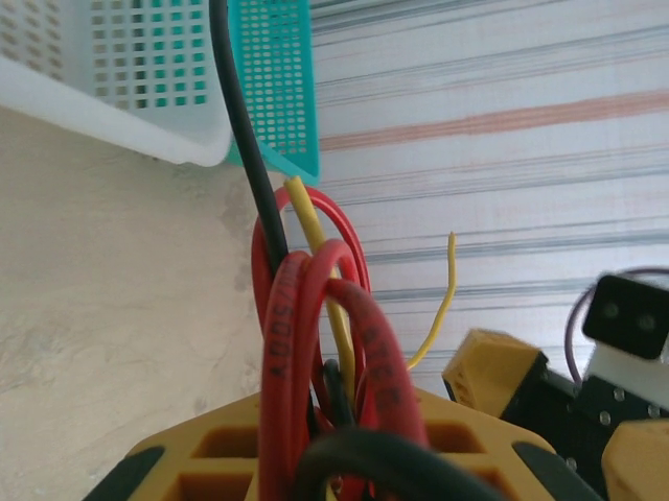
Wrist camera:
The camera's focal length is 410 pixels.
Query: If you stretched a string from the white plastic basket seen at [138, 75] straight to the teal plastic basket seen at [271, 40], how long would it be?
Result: approximately 32.4 cm
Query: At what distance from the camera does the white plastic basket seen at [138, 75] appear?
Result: approximately 29.1 cm
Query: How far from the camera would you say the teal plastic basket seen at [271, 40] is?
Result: approximately 56.3 cm
